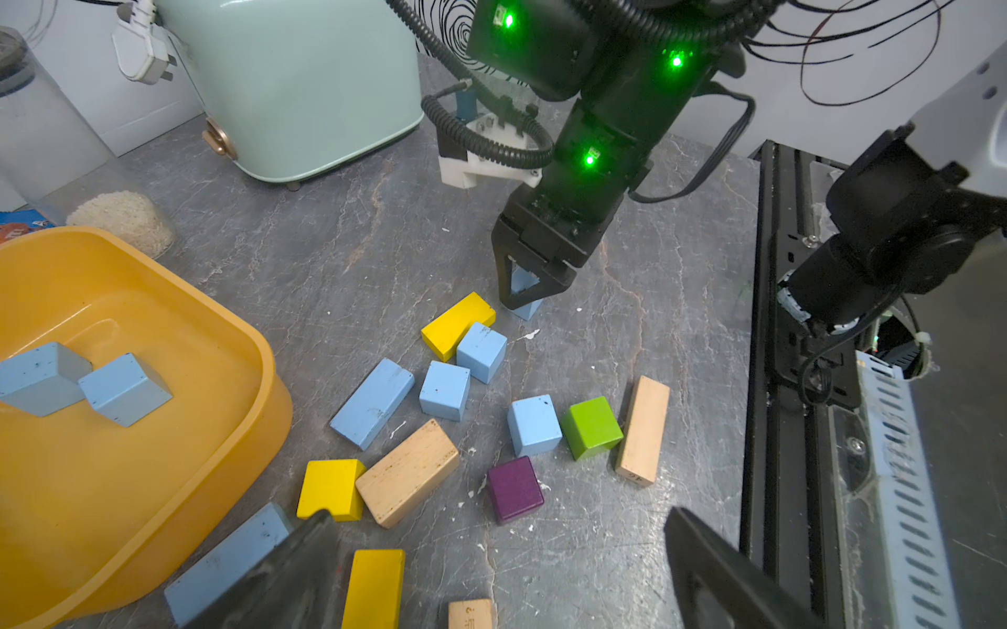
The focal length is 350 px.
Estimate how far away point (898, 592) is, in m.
0.226
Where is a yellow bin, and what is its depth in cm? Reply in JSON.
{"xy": [113, 496], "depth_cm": 22.4}
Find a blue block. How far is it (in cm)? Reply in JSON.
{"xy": [358, 422], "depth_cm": 25.0}
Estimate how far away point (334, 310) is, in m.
0.317
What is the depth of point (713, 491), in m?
0.258
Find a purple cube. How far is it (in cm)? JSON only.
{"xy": [515, 492], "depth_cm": 21.9}
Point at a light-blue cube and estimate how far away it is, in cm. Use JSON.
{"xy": [533, 422], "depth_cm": 24.4}
